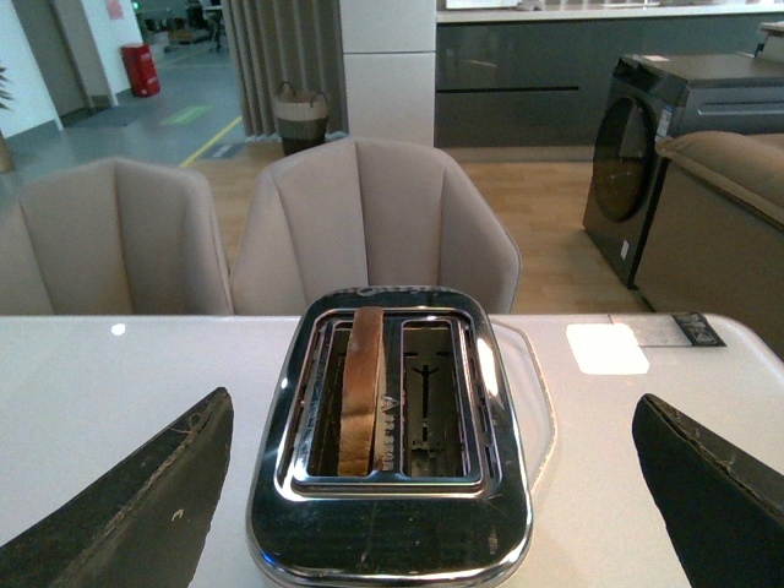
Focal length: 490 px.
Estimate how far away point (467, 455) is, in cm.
27.3
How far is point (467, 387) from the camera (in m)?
0.32
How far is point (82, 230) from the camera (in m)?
0.83
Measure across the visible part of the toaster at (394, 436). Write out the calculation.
Physical size: about 15.0 cm
Edge pixels: (263, 436), (520, 436)
Size in pixels = 520 - 263 = 257 px
